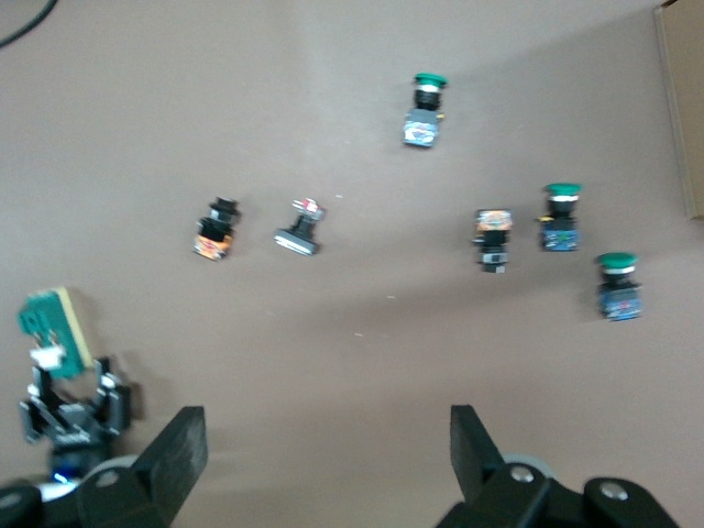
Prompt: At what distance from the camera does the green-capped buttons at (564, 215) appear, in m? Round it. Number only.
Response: 0.50

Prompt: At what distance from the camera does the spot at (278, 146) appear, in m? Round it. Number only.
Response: 0.53

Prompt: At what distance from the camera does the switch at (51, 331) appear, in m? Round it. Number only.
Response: 0.57

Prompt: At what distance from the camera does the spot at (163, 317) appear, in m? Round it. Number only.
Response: 0.59

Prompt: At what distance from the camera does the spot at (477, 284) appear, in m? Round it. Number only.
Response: 0.54

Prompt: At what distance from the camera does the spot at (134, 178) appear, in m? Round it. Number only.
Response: 0.55

